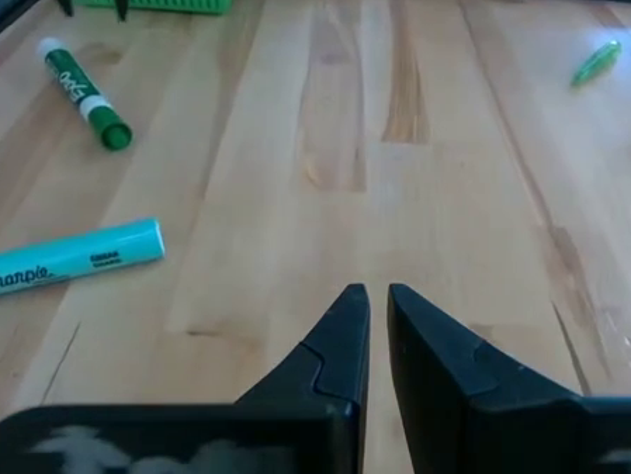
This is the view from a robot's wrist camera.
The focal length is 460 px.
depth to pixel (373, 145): 28 cm.
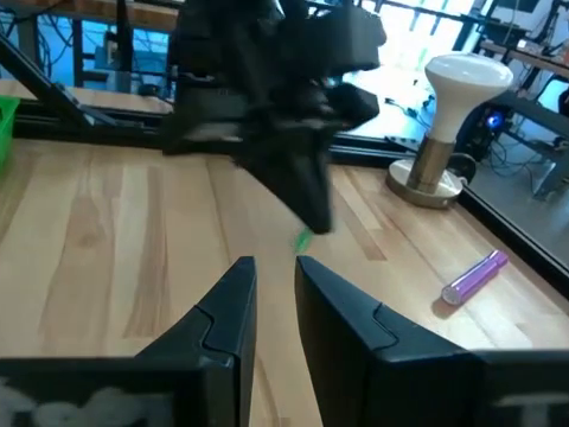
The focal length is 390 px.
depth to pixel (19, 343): 23 cm.
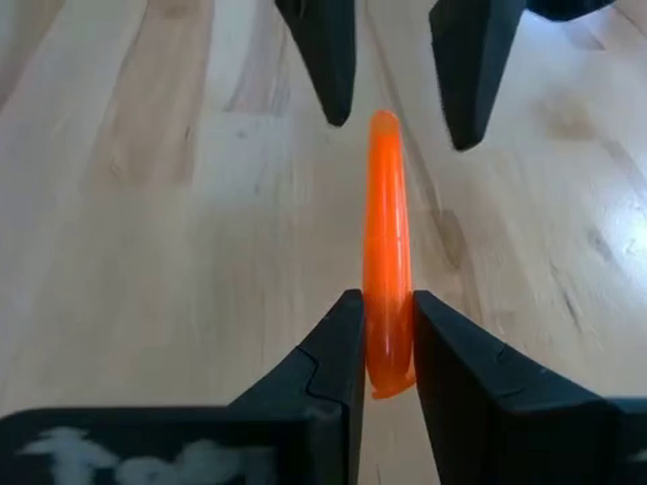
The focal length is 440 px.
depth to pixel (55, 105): 21 cm.
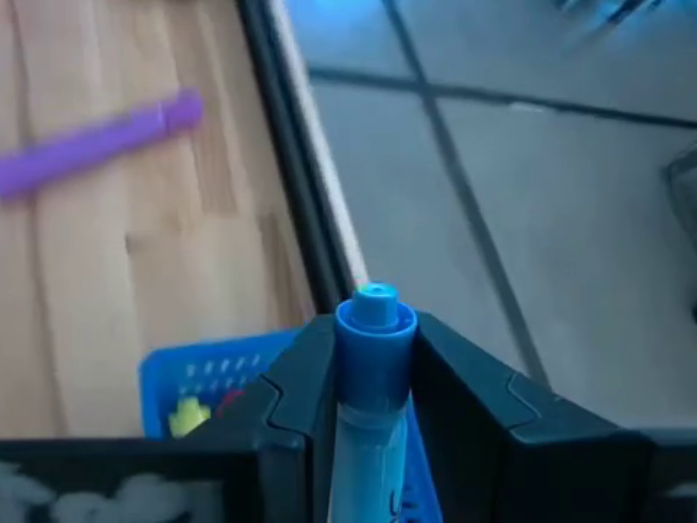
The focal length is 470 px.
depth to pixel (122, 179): 25 cm.
